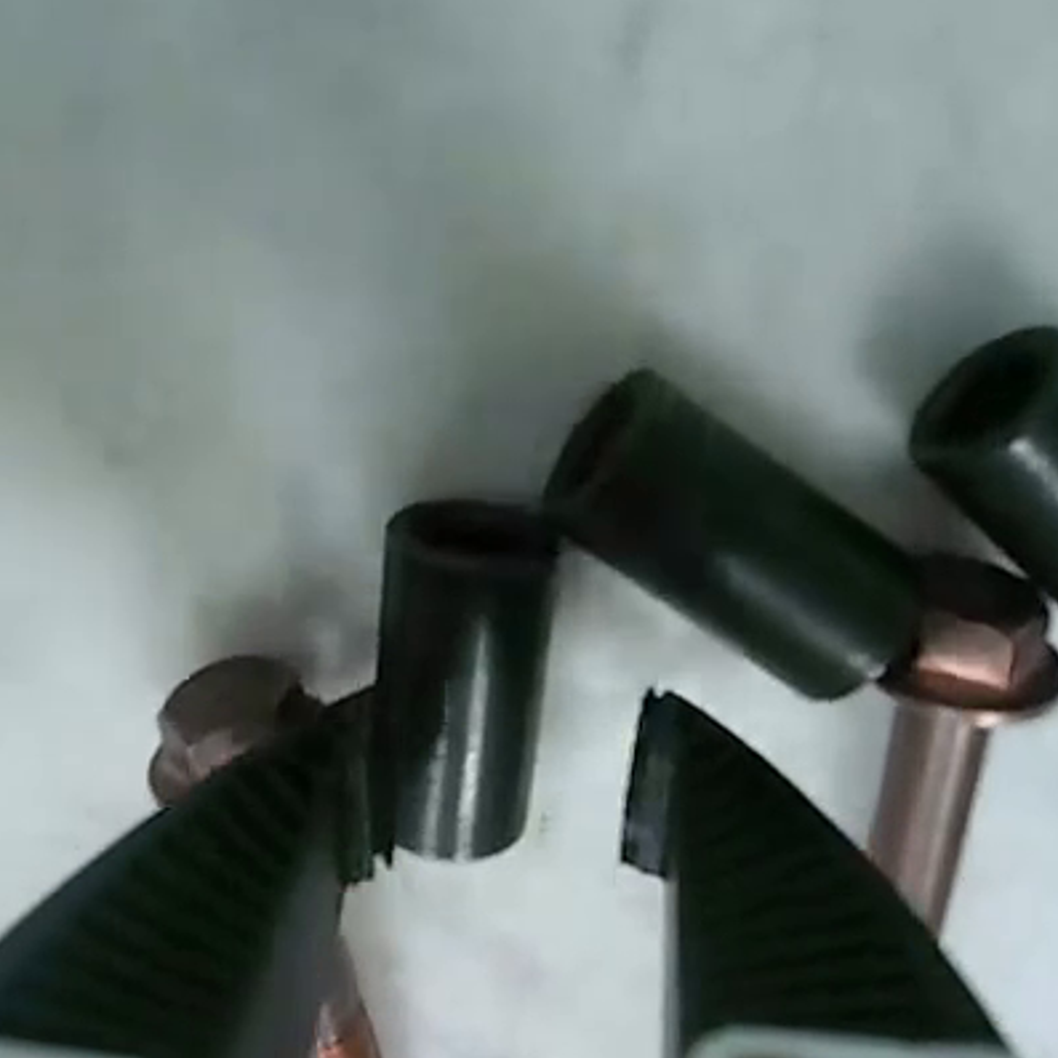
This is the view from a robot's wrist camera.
### Length of the black sleeve at 470,707 (longest side)?
Approximately 4.0 centimeters

### I'd like to know the width of the black sleeve at 470,707.
Approximately 1.8 centimeters

### Can you tell how far the copper bolt at 947,739 is from the camera?
Approximately 13.9 centimeters

